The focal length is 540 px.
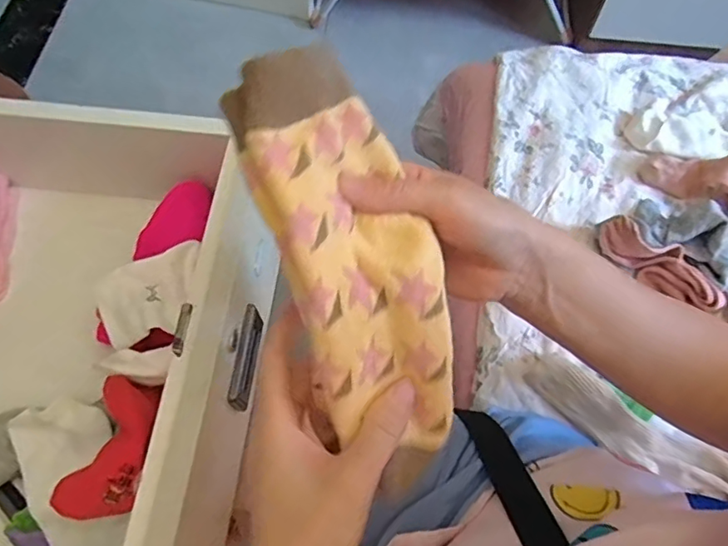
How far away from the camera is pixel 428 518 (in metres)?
0.460

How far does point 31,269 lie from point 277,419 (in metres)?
0.441

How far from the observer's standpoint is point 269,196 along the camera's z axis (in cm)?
24.8

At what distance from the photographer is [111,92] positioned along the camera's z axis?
5.052 feet

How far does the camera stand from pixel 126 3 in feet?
5.043

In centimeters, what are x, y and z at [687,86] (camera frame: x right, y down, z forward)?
(48.9, -28.1, 81.8)

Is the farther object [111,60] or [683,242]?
[111,60]

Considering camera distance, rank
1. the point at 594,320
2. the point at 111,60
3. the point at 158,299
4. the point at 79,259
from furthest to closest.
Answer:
the point at 111,60 → the point at 79,259 → the point at 158,299 → the point at 594,320

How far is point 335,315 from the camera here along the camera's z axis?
0.858 ft

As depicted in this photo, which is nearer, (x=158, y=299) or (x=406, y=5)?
(x=158, y=299)

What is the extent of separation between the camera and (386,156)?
286mm

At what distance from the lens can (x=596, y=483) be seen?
1.460ft

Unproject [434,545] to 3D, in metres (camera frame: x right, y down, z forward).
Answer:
(0.060, 0.231, 0.458)

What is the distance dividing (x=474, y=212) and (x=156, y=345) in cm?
29.4

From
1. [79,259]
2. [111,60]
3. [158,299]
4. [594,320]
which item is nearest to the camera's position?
[594,320]

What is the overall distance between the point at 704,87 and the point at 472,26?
3.253ft

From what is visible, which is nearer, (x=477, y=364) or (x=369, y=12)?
(x=477, y=364)

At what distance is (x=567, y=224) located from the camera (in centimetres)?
68.6

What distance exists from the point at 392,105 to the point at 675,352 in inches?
64.49

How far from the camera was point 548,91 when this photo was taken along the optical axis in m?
0.785

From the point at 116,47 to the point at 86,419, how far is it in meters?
1.364

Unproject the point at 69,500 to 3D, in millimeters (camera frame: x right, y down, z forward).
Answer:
(-204, 158, 375)

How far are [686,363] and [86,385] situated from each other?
477 millimetres
